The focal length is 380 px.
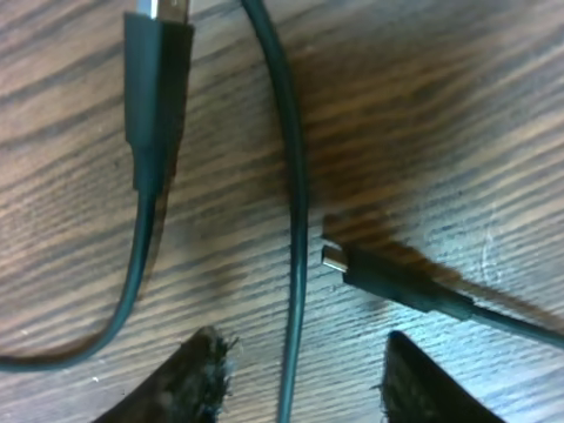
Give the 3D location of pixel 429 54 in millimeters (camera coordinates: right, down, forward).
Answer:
(31, -33, 78)

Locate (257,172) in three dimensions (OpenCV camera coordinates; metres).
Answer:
(-0.006, -0.010, 0.094)

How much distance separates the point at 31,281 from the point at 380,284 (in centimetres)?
10.1

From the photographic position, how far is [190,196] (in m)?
0.099

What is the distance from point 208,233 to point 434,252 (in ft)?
0.195

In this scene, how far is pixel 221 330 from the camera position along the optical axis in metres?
0.116

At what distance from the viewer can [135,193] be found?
0.100 metres

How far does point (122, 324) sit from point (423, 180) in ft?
0.318

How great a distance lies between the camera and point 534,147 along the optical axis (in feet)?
0.270

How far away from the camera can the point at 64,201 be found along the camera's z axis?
0.342 ft

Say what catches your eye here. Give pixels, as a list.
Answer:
- thin black cable (297,179)

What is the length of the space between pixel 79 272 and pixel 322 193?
2.92 inches

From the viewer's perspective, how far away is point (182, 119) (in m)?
0.090

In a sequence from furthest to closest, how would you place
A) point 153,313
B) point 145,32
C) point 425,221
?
point 153,313, point 425,221, point 145,32

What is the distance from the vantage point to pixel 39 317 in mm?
123

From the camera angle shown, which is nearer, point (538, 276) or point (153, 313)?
point (538, 276)

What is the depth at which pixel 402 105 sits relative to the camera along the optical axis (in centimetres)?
8.3

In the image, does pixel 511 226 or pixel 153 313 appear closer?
pixel 511 226
